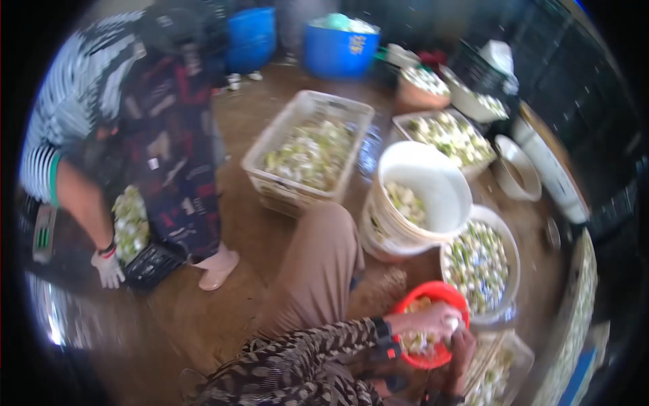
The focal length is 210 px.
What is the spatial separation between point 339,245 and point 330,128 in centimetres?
60.0

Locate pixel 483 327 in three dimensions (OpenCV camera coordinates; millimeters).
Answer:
(618, 490, 594)

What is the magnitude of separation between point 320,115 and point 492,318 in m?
1.248

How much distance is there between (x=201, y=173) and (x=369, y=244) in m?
0.598

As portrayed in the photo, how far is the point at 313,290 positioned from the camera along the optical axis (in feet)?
1.255

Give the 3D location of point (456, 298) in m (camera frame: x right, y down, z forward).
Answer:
(0.395, 0.287, 0.544)

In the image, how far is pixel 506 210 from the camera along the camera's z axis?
108.8 centimetres

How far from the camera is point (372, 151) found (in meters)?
1.095

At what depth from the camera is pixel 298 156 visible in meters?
0.773

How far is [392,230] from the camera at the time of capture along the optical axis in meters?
0.556

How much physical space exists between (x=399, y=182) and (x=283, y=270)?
1.933 ft

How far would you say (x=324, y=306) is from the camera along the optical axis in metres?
0.391

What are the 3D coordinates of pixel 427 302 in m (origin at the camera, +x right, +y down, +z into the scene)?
(0.330, 0.329, 0.638)

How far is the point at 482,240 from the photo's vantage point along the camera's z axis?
31.44 inches

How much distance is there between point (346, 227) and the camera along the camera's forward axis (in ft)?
1.340

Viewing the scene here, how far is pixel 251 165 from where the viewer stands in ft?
2.243

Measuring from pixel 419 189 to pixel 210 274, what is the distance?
89.0 cm

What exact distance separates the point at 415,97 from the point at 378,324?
1.082 metres
